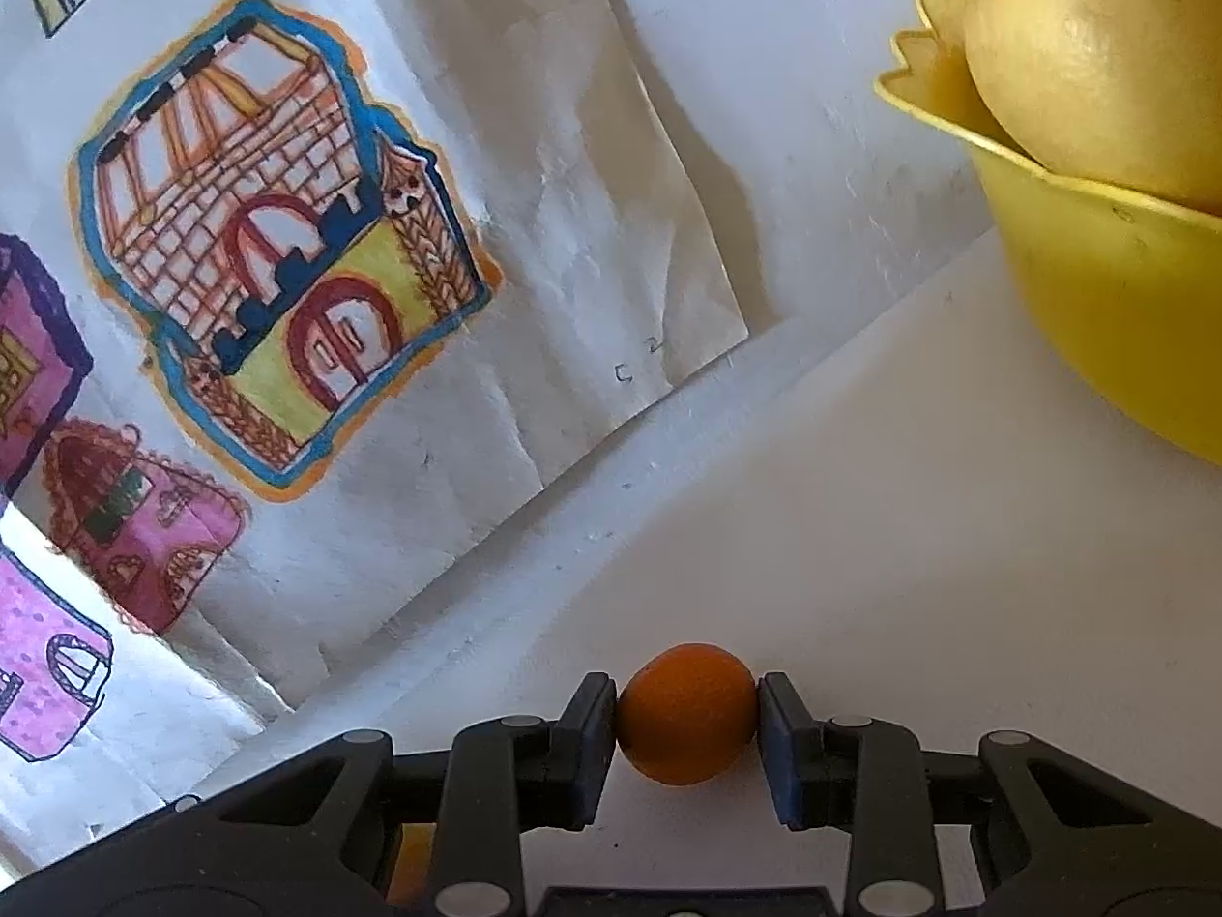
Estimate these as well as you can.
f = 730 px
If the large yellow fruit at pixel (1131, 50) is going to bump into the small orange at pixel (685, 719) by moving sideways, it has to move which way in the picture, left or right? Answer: left
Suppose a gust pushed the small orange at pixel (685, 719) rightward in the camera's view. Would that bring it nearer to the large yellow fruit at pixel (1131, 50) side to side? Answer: yes
